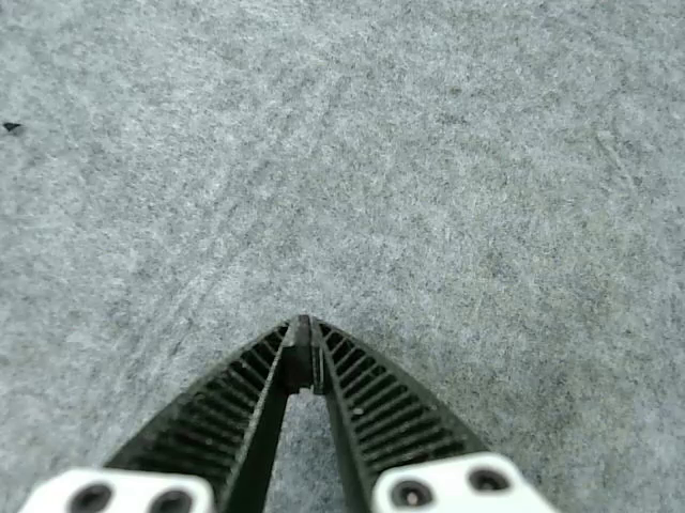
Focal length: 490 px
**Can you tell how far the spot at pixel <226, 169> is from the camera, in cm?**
Approximately 17.6 cm

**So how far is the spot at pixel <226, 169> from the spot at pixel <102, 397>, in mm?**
Approximately 85 mm

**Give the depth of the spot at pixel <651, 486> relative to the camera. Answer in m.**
Approximately 0.147 m

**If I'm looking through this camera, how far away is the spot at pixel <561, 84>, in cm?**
Approximately 19.2 cm

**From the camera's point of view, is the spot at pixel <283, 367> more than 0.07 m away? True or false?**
True

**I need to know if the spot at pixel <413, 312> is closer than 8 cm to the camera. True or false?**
False

